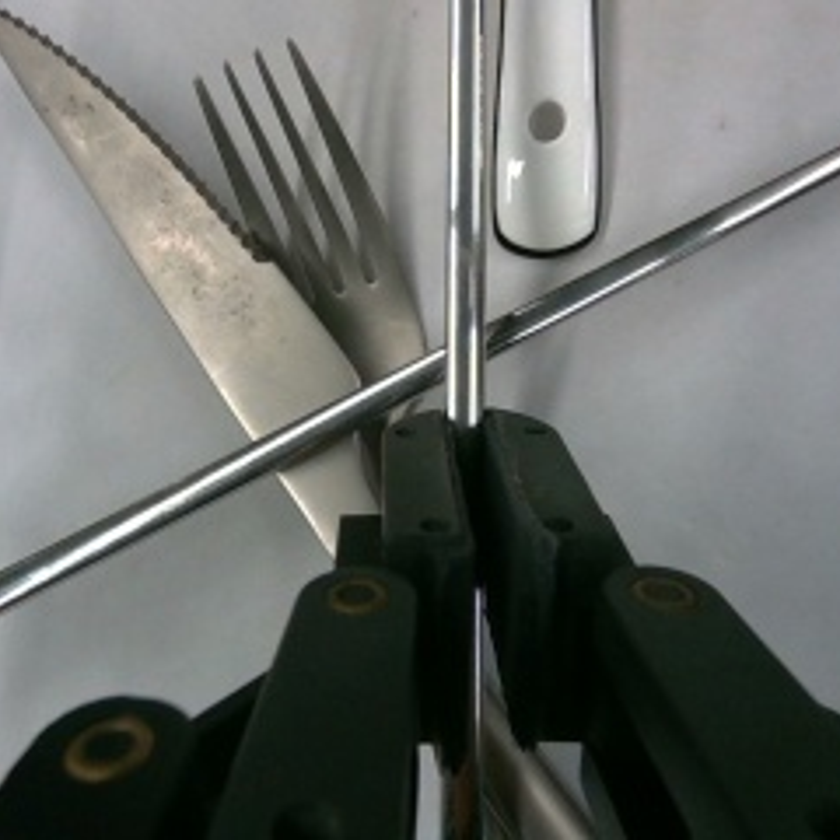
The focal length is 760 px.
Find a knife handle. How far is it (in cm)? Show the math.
Location: (547, 43)
Opposite edges: (498, 127), (596, 127)
Apparent size = 596 − 498 = 98 px
Physical size ≈ 1.6 cm
Distance from the camera = focal length × physical size / apparent size = 760 × 1.6 / 98 = 12.4 cm
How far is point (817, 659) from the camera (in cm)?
12.2
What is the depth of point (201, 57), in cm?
14.3
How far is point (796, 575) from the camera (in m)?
0.12
